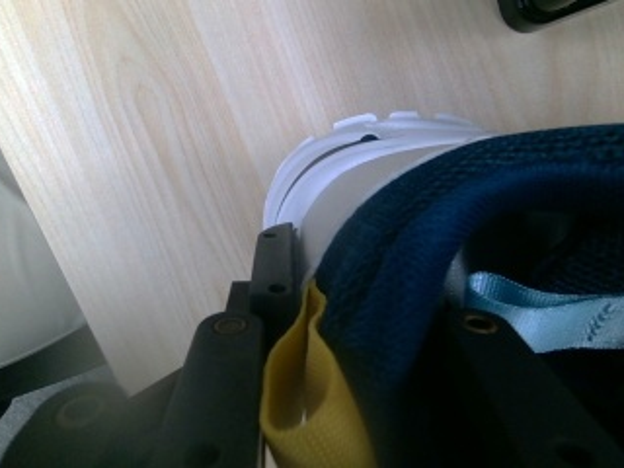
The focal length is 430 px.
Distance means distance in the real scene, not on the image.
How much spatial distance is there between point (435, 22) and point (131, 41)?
0.134 metres

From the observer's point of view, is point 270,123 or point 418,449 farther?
point 270,123

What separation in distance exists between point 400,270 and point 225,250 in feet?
0.463

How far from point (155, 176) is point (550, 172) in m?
0.167

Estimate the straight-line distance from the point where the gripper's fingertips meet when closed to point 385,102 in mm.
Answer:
108

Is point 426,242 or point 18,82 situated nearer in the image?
point 426,242

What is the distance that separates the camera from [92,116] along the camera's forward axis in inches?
7.42

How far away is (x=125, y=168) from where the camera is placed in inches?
7.63

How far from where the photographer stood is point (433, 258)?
76 mm

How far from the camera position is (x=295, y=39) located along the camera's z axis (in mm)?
186

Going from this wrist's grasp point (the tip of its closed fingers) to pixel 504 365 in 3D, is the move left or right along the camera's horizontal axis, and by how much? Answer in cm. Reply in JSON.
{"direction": "right", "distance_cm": 2.5}

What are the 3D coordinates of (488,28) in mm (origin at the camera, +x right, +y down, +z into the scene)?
(77, -90, 188)

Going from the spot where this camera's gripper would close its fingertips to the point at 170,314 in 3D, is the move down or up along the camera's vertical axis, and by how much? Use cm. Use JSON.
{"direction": "down", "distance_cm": 3.4}

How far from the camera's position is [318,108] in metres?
0.192

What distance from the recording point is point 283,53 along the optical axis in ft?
0.613

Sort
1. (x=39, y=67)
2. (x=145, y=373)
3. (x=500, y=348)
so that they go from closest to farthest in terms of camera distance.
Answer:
(x=500, y=348), (x=39, y=67), (x=145, y=373)

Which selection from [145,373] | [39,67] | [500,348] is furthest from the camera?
[145,373]

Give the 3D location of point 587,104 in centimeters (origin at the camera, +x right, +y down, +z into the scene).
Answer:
(12.4, -5.9, 19.7)

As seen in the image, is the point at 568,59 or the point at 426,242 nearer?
the point at 426,242

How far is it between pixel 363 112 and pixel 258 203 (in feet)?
0.210

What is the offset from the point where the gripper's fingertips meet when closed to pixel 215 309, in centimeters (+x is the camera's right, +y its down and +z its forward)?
(-5.1, 3.1, 9.7)

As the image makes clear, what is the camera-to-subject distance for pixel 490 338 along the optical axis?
7.0 centimetres

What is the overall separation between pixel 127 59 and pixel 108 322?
5.01 inches

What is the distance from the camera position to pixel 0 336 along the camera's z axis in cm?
31.4

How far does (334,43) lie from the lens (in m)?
0.187

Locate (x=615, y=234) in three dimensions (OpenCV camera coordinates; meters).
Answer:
(0.059, 0.000, 0.085)

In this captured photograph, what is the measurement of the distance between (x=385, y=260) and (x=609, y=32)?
0.188 meters
